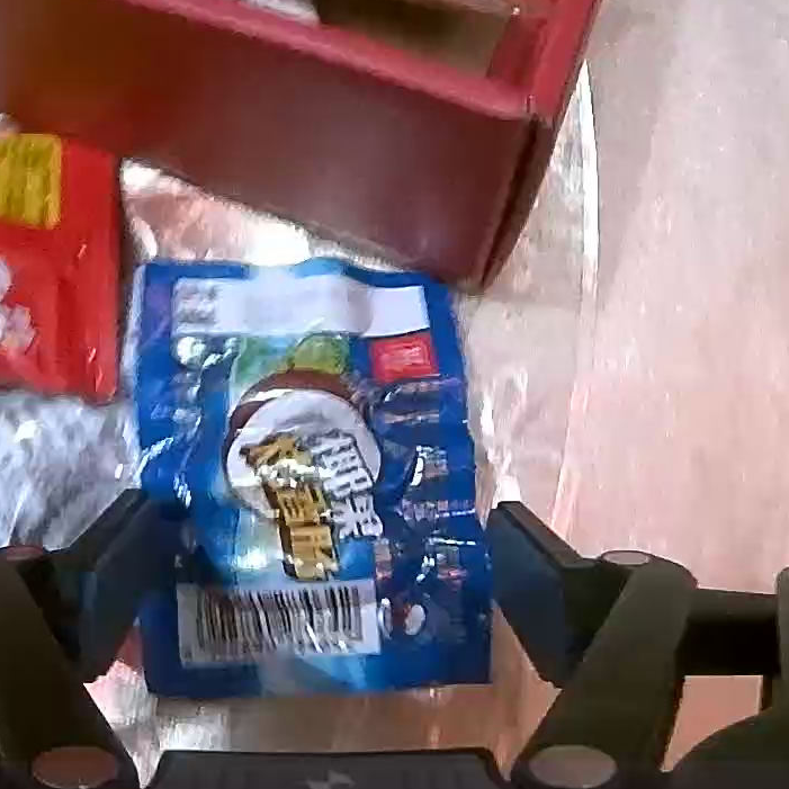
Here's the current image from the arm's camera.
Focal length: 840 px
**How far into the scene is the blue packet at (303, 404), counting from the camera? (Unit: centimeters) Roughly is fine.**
Its depth is about 16 centimeters.

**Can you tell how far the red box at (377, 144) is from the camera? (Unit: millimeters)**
Roughly 144 millimeters from the viewpoint.

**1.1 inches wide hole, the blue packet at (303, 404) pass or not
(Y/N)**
N

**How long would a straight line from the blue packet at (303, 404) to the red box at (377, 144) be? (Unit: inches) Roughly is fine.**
I get 2 inches.

